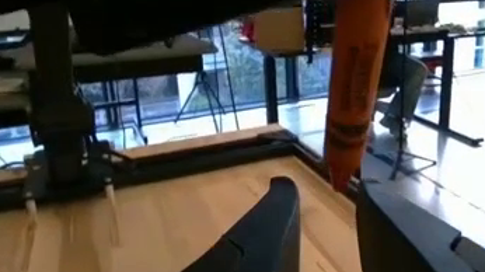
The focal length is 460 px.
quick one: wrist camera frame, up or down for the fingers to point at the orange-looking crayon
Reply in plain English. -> It has to go up to point at the orange-looking crayon.
